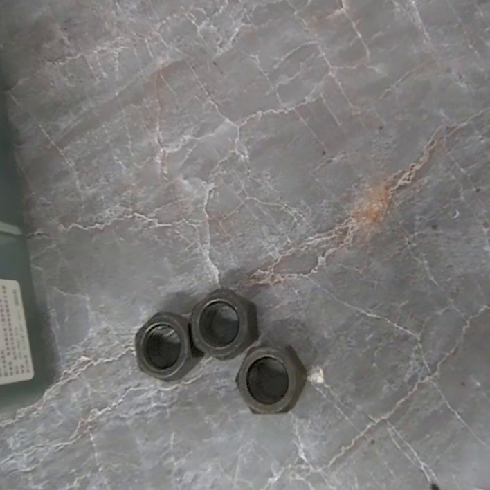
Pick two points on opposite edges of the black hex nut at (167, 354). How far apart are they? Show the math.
Real span: about 2.2 cm
Edge pixels: (153, 315), (176, 379)
Span in pixels = sqrt((176 - 153)^2 + (379 - 315)^2) = 68 px
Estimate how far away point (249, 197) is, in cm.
17.5
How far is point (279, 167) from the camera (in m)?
0.174
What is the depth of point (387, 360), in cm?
15.8
